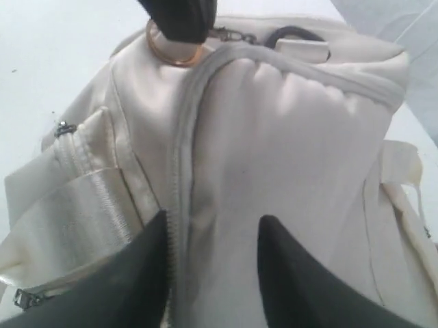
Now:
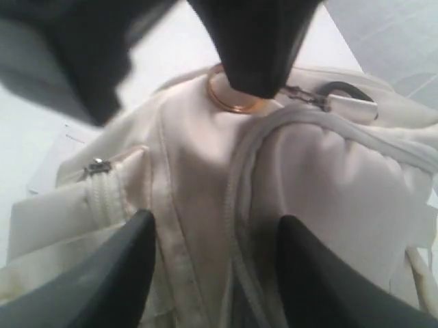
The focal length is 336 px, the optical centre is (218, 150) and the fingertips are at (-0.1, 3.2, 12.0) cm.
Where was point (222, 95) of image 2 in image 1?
[166, 50]
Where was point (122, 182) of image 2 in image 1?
[85, 139]
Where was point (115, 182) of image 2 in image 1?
[78, 139]
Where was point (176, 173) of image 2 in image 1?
[132, 125]
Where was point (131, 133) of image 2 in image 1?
[93, 97]
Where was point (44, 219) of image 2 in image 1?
[28, 182]
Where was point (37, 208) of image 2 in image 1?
[22, 174]
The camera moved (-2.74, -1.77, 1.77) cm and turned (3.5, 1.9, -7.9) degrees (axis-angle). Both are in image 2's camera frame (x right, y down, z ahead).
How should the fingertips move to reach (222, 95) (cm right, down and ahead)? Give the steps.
In image 1: (166, 50)
Lens distortion: small
Corrected for the turn = (166, 50) rotated by (-3.5, -1.9, 7.9) degrees = (168, 65)
Parallax in x = 168 - 222 = -54 px
Pixels from centre = 168 - 218 = -50 px
Depth = (focal length * move right - pixels from centre * move ahead) / parallax = (336 * (-2.74) - (-50) * 1.77) / (-54) = (-920.64 - (-88.5)) / (-54) = -832.14 / (-54) = 15.4 cm
Right of the camera = (x - centre x) * depth / focal length = (222 - 218) * 15.4 / 336 = 0.2 cm
Down from the camera = (y - centre y) * depth / focal length = (95 - 150) * 15.4 / 336 = -2.5 cm
Offset = (right, down, depth) - fingertips = (0.2, -2.5, 15.4) - (-0.1, 3.2, 12.0) = (0.3, -5.7, 3.4) cm
If I closed now, would that point be between the fingertips? no
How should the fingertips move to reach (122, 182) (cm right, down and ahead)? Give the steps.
In image 1: (85, 139)
Lens distortion: small
Corrected for the turn = (85, 139) rotated by (-3.5, -1.9, 7.9) degrees = (74, 140)
Parallax in x = 74 - 122 = -48 px
Pixels from centre = 74 - 218 = -144 px
Depth = (focal length * move right - pixels from centre * move ahead) / parallax = (336 * (-2.74) - (-144) * 1.77) / (-48) = (-920.64 - (-254.88)) / (-48) = -665.76 / (-48) = 13.9 cm
Right of the camera = (x - centre x) * depth / focal length = (122 - 218) * 13.9 / 336 = -4.0 cm
Down from the camera = (y - centre y) * depth / focal length = (182 - 150) * 13.9 / 336 = 1.3 cm
Offset = (right, down, depth) - fingertips = (-4.0, 1.3, 13.9) - (-0.1, 3.2, 12.0) = (-3.9, -1.9, 1.9) cm
If I closed now, would that point be between the fingertips? no
